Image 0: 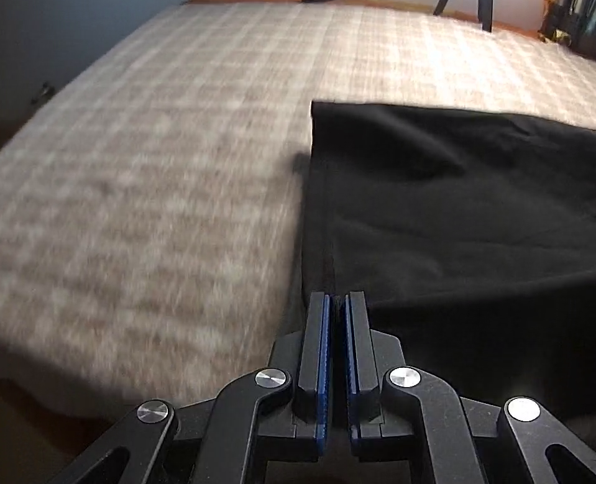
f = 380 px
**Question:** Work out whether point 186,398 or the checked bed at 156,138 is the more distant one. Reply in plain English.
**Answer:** Farther: the checked bed at 156,138

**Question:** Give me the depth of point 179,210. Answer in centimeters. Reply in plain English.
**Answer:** 21.5 centimetres or so.

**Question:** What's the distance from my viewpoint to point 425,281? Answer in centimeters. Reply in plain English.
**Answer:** It's roughly 18.0 centimetres from the lens.

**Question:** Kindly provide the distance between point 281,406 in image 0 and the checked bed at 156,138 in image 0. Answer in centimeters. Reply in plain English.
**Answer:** They're about 23.5 centimetres apart.

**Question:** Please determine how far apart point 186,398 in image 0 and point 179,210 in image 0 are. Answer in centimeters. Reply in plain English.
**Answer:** Best guess: 11.0 centimetres.

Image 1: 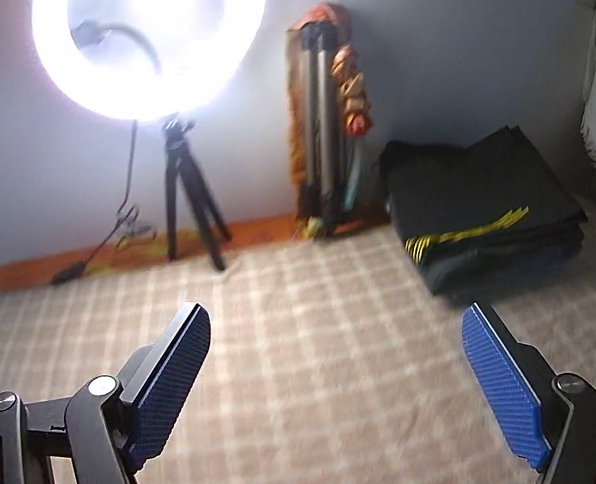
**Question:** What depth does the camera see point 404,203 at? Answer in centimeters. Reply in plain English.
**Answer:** Point 404,203 sits about 47.3 centimetres away.

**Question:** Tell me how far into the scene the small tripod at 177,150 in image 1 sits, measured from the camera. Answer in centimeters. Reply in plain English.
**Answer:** Approximately 43.0 centimetres.

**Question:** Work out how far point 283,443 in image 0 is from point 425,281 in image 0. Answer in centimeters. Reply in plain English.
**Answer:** Somewhere around 13.0 centimetres.

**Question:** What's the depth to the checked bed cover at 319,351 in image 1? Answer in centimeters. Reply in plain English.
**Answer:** It's roughly 37.8 centimetres from the lens.

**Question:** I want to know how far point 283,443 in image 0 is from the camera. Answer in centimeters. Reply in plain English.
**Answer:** Approximately 7.0 centimetres.

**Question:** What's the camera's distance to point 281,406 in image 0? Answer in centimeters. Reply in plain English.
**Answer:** It's 7.9 centimetres away.

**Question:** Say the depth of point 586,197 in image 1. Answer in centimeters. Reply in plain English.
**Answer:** Estimated at 56.8 centimetres.

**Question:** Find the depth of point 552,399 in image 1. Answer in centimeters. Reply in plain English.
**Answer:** It's roughly 6.4 centimetres from the lens.

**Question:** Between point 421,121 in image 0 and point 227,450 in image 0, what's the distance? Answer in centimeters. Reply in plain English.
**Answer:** I get 24.4 centimetres.

